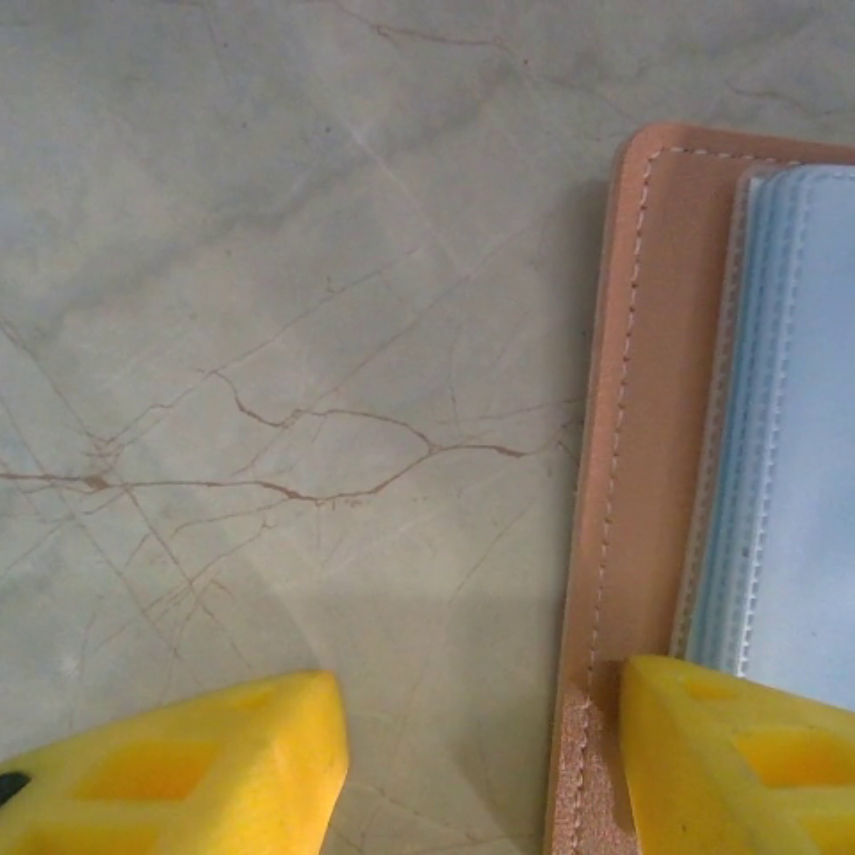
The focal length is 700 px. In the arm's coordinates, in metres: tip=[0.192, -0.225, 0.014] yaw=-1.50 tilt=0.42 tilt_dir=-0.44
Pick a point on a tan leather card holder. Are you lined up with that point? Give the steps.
Tan leather card holder: at (677, 177)
Where the gripper would land: (471, 691)
Offset right in the image ≈ 0.024 m
Offset up in the image ≈ 0.065 m
Image right, in the arm's axes = (cos(yaw), sin(yaw)) = (cos(-1.50), sin(-1.50)) = (0.071, -0.997)
Image up, in the arm's axes = (-sin(yaw), cos(yaw)) = (0.997, 0.071)
Move = offset right × image right + offset up × image up = 0.024 × (0.071, -0.997) + 0.065 × (0.997, 0.071) = (0.067, -0.019) m
Target = tip + move = (0.192, -0.225) + (0.067, -0.019) = (0.259, -0.244) m
Distance to move = √(0.067² + (-0.019)²) = 0.070 m
Lined up (within 0.02 m)? 0.070 ≥ 0.02, so no
